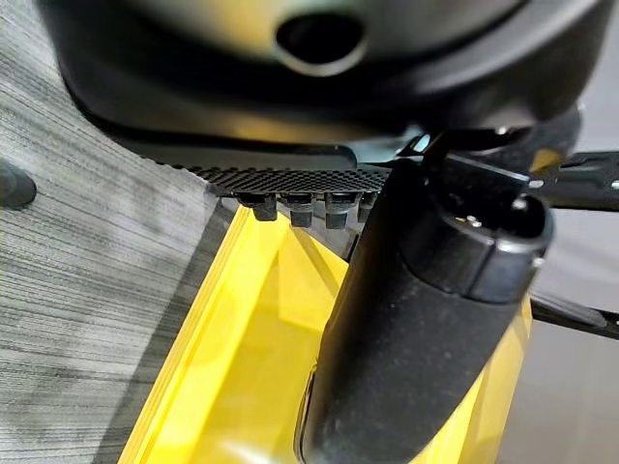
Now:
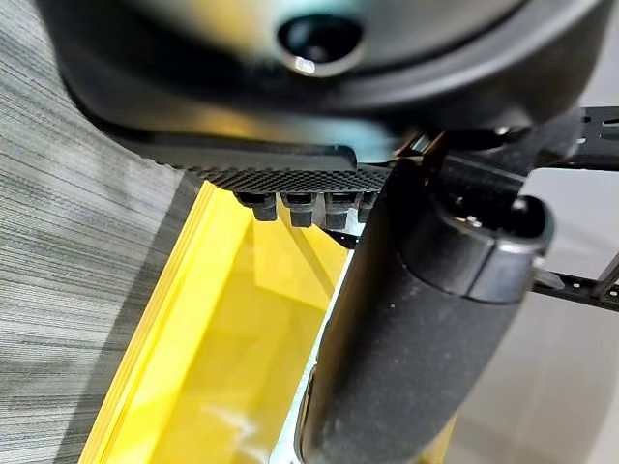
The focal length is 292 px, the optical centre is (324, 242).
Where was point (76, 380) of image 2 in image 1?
[104, 413]
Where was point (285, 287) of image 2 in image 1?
[309, 321]
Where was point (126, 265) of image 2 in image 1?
[157, 298]
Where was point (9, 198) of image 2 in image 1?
[53, 237]
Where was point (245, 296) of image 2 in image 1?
[269, 330]
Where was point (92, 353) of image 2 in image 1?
[120, 385]
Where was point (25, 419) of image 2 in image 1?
[52, 452]
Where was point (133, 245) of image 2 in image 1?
[165, 279]
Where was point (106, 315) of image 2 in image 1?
[136, 348]
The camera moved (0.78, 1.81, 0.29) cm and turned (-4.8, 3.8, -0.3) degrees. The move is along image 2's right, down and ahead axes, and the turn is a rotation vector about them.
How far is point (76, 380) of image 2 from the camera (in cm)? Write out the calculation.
Match in image 1: (104, 413)
Lens distortion: small
Corrected for the turn = (104, 413) rotated by (4.8, -3.8, 0.3) degrees = (82, 388)
Parallax in y = 388 - 380 = 8 px, too small to triangulate
Estimated depth ~ 54.2 cm
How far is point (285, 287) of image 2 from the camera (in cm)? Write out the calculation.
Match in image 1: (309, 321)
Lens distortion: small
Corrected for the turn = (309, 321) rotated by (4.8, -3.8, 0.3) degrees = (290, 295)
Parallax in y = 295 - 287 = 8 px, too small to triangulate
Estimated depth ~ 61.9 cm
